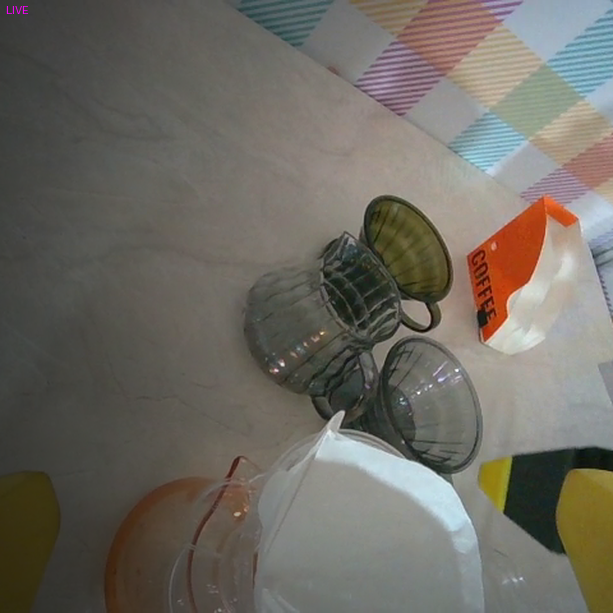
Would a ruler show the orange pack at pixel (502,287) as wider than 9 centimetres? Yes
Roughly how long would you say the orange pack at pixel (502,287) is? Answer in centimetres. 17.4 centimetres
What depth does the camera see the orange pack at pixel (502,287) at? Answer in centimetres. 57.2 centimetres
